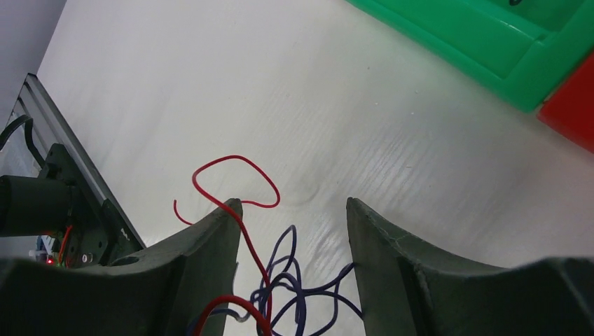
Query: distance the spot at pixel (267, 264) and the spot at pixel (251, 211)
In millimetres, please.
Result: 40 millimetres.
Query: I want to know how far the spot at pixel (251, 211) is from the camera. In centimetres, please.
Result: 22.1 centimetres.
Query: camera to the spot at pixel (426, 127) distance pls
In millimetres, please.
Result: 166 millimetres.
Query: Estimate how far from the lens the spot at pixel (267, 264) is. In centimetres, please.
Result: 20.7 centimetres.
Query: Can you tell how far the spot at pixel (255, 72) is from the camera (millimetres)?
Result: 238 millimetres.
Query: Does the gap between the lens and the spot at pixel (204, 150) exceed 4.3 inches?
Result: Yes.
